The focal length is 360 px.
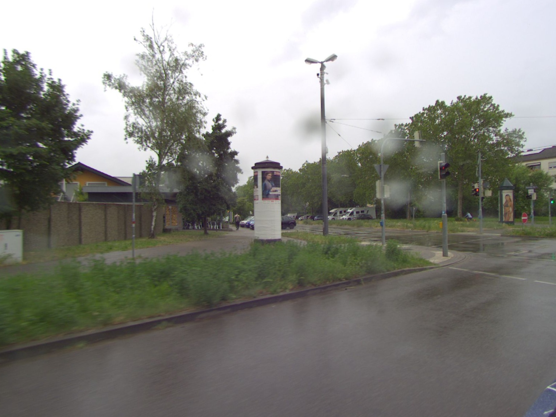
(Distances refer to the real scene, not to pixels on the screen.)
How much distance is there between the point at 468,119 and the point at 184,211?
35.1m

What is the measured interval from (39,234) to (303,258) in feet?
52.0

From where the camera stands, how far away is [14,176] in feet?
41.2

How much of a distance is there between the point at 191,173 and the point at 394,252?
53.9ft

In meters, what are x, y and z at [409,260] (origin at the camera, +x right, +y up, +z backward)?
(3.41, -1.30, -9.46)

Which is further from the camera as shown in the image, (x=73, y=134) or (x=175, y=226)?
(x=175, y=226)

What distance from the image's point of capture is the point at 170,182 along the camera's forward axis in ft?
87.5

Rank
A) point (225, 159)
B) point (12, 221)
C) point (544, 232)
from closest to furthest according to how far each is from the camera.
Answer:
point (12, 221)
point (544, 232)
point (225, 159)

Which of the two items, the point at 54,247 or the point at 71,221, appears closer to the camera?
the point at 54,247

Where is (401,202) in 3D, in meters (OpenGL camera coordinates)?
(26.24, 1.17, -77.39)

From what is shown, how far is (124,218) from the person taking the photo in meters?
23.8

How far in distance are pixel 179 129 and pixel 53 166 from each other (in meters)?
8.04

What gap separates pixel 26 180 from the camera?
1328 centimetres

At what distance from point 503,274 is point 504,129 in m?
45.0

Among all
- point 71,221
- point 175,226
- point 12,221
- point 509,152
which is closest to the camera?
point 12,221

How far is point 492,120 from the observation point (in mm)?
44673

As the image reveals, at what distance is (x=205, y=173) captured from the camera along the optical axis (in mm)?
26345

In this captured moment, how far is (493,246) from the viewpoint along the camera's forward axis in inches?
594

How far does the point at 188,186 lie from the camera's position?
90.0 ft

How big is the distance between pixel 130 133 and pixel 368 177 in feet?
189

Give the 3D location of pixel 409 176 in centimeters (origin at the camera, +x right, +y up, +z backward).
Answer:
(1960, 452, -5459)

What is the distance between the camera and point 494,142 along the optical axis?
45.3 metres

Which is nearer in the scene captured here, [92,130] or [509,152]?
[92,130]
